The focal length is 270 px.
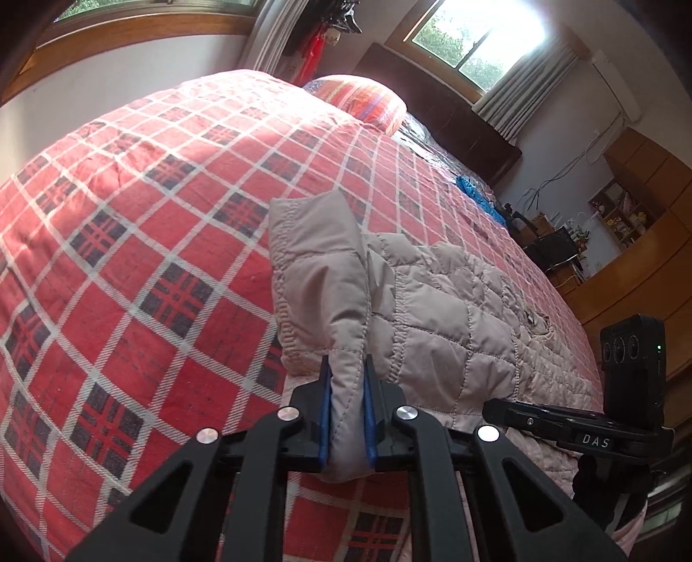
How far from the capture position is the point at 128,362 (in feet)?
0.392

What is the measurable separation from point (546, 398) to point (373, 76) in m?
2.663

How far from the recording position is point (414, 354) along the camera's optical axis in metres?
0.146

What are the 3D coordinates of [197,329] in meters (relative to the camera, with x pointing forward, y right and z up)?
(0.155, -0.098, -0.023)

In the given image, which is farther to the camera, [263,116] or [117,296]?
[263,116]

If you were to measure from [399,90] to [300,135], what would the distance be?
2305 mm

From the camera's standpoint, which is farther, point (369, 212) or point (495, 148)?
point (495, 148)

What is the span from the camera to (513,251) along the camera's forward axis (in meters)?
0.571

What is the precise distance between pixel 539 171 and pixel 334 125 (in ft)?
9.284

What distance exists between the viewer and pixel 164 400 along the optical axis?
0.123m

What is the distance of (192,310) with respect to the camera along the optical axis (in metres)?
0.159

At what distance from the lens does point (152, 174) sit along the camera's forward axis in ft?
0.624

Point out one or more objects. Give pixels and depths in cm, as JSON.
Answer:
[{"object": "beige quilted jacket", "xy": [440, 320], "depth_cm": 16.4}, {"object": "pillow", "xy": [358, 97], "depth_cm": 100.2}, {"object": "red plaid bedspread", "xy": [143, 241], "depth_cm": 16.0}]

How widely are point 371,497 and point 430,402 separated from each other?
84mm

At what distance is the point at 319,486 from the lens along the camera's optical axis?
0.456 ft

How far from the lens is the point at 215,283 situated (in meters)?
0.177

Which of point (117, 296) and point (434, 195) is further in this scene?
point (434, 195)

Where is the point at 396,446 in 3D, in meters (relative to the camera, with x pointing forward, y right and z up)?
(0.068, 0.015, -0.045)
